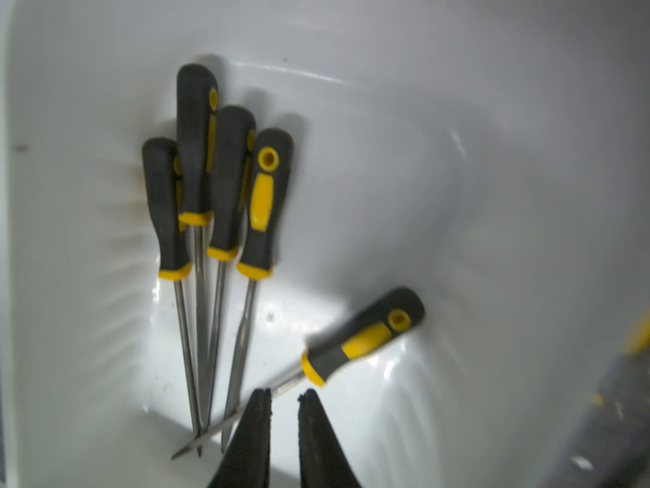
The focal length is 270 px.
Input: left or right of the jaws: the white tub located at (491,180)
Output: Right, no doubt.
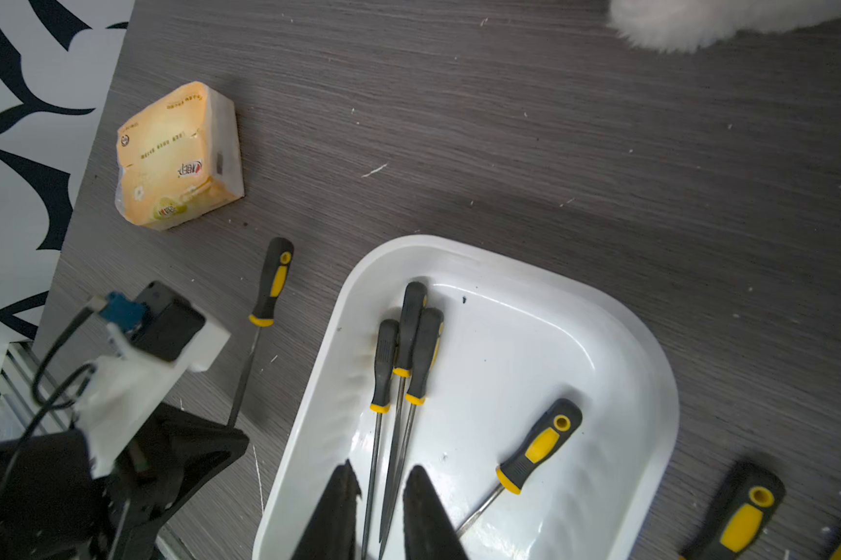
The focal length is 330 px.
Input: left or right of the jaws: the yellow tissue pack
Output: Left, no doubt.
